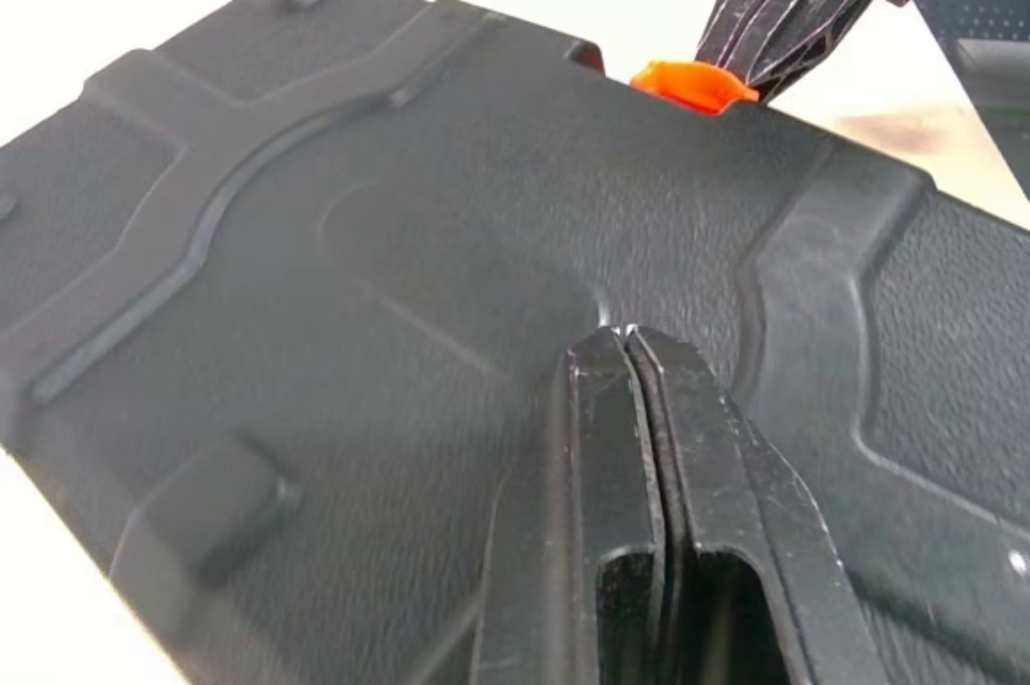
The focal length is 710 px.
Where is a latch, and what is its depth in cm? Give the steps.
Location: (693, 80)
Opposite edges: (643, 67), (750, 102)
Span in the image = sqrt((750 - 643)**2 + (102 - 67)**2) = 113 px
Physical span ~ 2.6 cm
Depth = focal length * physical span / span in the image = 710 * 2.6 / 113 = 16.3 cm
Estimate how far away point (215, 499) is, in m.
0.10
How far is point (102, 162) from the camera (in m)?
0.16
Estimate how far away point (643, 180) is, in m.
0.14
